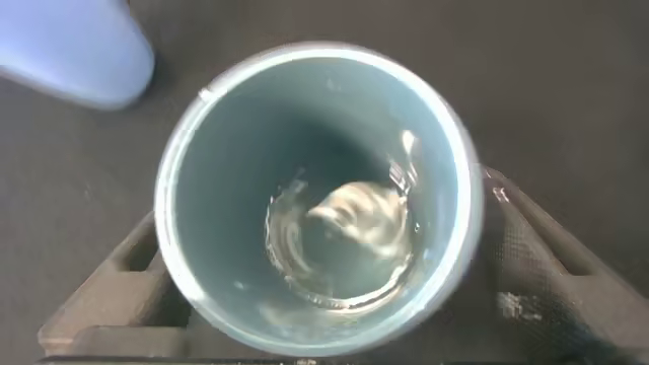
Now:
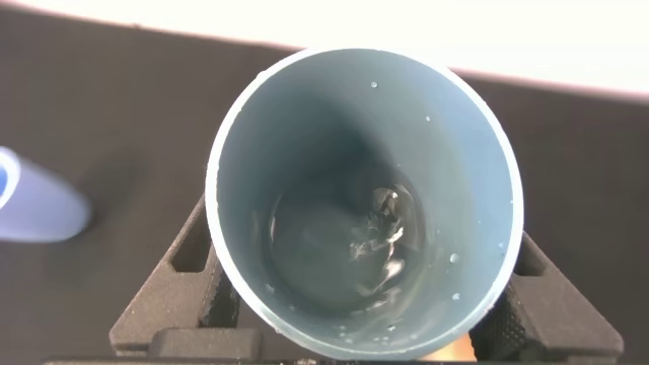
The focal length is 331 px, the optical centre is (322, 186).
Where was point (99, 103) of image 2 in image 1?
out of view
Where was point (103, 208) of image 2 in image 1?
[175, 62]
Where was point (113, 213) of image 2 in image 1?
[189, 72]
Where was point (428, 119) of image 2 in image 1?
moved
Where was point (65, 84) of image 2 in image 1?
out of view
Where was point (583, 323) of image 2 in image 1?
on the gripper
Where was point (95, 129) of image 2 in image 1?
out of view
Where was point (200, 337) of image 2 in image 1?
on the gripper
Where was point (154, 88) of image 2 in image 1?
out of view
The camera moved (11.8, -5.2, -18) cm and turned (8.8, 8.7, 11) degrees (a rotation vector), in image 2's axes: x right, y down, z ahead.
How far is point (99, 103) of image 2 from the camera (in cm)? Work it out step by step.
Same point in image 1: out of view, so can't triangulate
Estimated depth ≈ 45.4 cm
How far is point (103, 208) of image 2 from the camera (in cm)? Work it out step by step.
Same point in image 1: (175, 62)
Lens distortion: small
Without the rotation = (175, 62) rotated by (-8.8, -8.7, -11) degrees = (100, 145)
Shift in y = 145 − 208 = -63 px
Pixels from centre = 145 − 186 = -41 px
Depth = (focal length × move down − pixels from centre × move ahead) / shift = (331 × (-5.2) − (-41) × (-18)) / (-63) = (-1721.2 − 738) / (-63) = -2459.2 / (-63) = 39.0 cm
